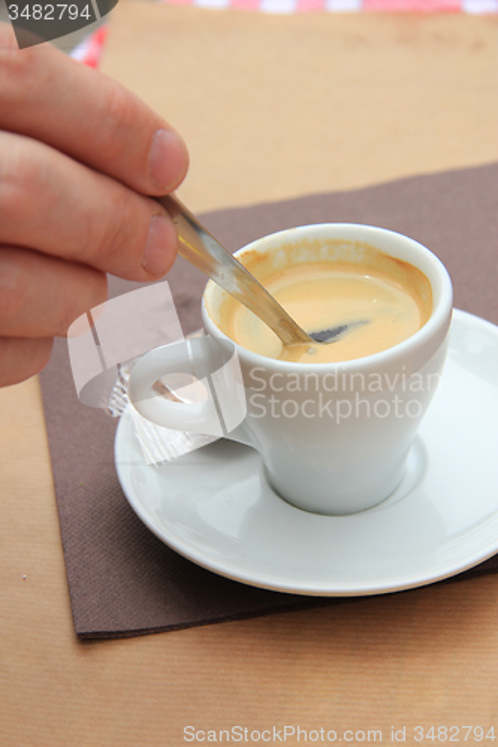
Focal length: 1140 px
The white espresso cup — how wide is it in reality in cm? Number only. 7.4
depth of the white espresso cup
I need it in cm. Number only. 28.3
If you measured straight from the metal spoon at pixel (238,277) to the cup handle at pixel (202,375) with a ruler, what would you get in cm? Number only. 3.7
